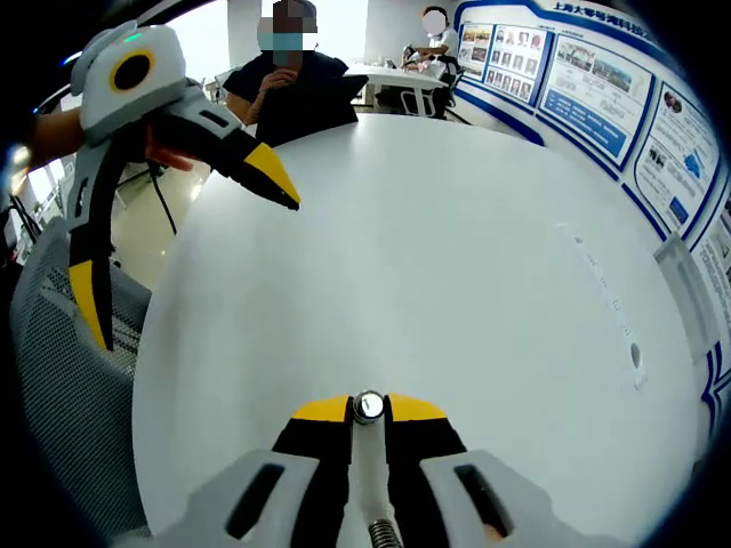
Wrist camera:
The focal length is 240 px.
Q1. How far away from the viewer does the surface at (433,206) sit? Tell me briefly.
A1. Maybe 28.1 cm.

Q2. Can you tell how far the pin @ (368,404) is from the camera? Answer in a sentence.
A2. That's 10.7 cm.

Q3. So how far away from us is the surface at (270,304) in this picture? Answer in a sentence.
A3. I'd say 18.9 cm.

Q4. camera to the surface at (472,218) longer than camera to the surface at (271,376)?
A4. yes

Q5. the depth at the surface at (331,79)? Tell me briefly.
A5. Depth: 33.4 cm.

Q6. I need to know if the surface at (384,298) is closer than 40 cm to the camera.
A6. yes

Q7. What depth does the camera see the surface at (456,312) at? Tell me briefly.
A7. Somewhere near 19.6 cm.

